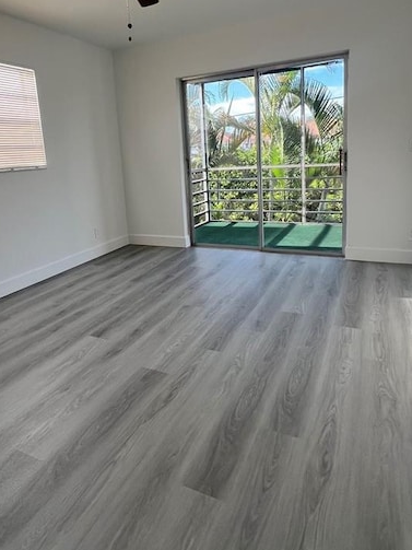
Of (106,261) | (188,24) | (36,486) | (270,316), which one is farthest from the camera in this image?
(106,261)

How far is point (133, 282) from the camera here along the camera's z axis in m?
3.54

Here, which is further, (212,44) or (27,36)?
(212,44)

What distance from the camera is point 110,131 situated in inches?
171

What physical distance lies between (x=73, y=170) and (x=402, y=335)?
346 cm

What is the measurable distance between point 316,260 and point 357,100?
5.44ft

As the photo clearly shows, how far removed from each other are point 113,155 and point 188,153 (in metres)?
1.00

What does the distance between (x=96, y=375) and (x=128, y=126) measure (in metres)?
3.39

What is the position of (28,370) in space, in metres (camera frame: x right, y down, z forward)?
(-1.07, 0.54, 2.24)

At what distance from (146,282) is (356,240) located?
7.19ft

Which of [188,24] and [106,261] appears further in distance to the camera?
[106,261]

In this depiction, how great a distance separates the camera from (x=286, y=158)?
15.6 ft

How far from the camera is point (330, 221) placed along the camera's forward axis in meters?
5.17

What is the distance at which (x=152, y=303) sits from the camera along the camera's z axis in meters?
3.06

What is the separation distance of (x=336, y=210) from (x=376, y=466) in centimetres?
394

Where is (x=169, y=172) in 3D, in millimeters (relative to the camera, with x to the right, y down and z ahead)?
(-470, -1343, 4417)

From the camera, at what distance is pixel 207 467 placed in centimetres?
158

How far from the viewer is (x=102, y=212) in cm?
442

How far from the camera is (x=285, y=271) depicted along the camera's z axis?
362 centimetres

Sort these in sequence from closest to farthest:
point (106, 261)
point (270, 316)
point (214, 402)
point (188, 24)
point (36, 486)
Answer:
1. point (36, 486)
2. point (214, 402)
3. point (270, 316)
4. point (188, 24)
5. point (106, 261)

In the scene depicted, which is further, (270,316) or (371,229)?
(371,229)

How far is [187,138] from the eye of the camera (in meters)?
4.27

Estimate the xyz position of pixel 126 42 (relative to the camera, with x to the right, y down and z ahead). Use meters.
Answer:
(-0.95, -2.78, 3.81)
